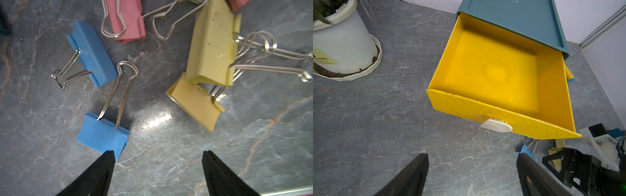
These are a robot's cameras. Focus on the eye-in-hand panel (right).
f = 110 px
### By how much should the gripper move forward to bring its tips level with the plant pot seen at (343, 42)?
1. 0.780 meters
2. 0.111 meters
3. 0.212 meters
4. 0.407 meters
3. 0.212 meters

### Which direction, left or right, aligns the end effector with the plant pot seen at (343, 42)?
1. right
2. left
2. left

